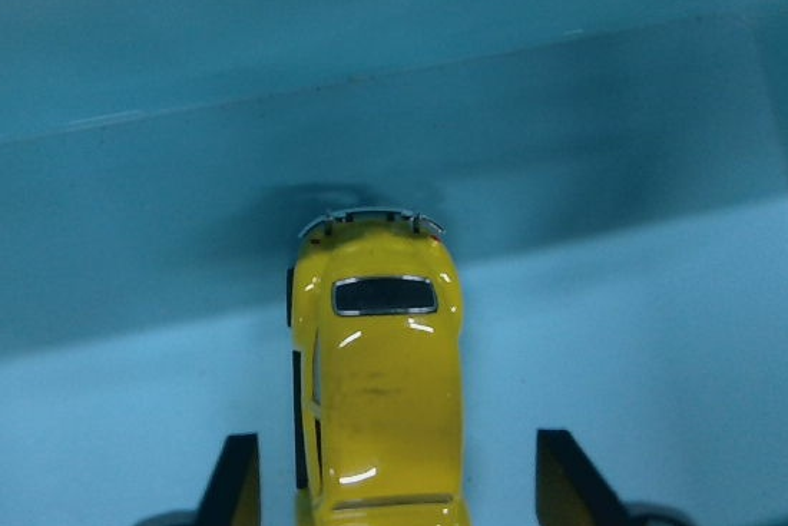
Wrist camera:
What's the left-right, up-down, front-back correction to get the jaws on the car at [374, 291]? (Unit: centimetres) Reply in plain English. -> To get to the car: 0.5 cm to the left, 4.0 cm up and 1.1 cm forward.
